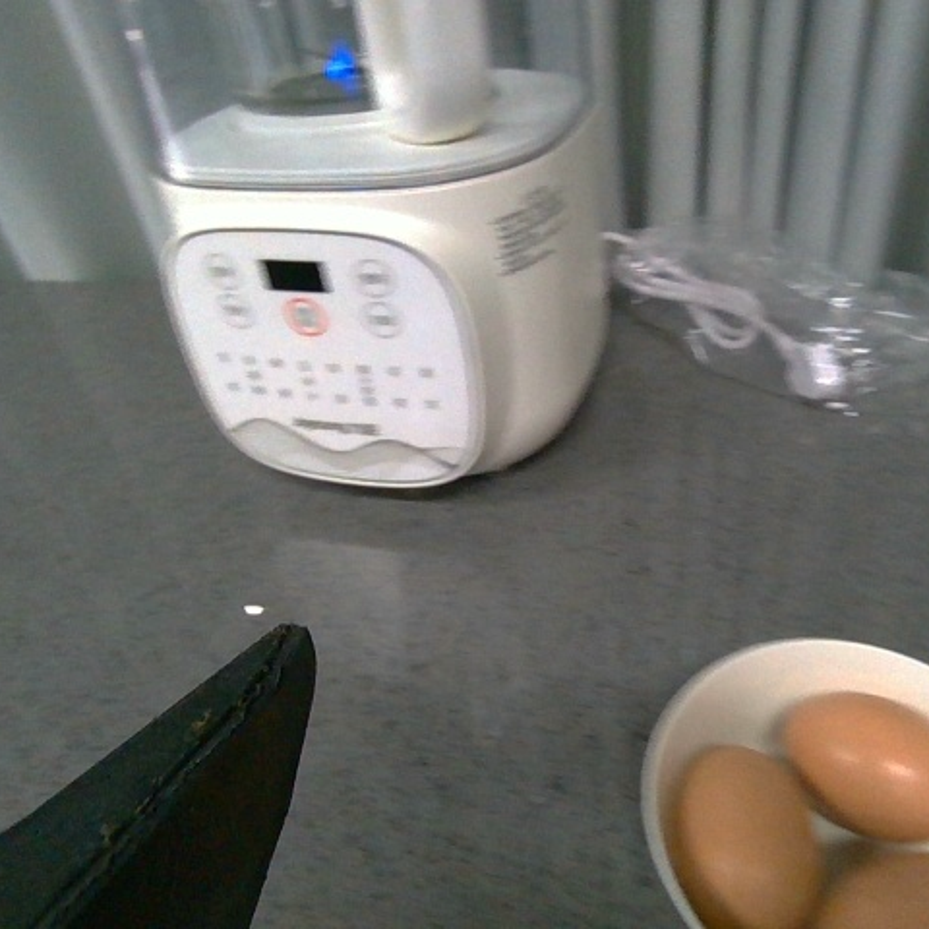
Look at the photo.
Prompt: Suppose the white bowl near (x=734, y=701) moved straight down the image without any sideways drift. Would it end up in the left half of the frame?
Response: No

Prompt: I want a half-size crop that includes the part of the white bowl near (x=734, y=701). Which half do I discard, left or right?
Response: Left

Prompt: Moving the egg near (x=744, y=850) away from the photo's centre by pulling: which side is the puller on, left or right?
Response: Right

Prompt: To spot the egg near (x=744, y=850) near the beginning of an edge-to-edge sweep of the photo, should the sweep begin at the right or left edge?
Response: Right

